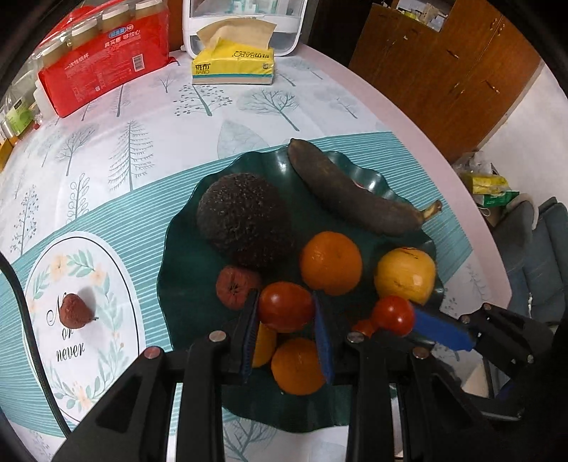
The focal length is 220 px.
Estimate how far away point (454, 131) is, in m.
1.034
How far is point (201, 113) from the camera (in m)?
0.244
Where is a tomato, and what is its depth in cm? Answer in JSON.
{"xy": [286, 306], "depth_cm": 10.3}
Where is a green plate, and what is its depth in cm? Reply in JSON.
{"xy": [181, 256], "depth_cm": 14.7}
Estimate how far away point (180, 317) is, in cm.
12.9
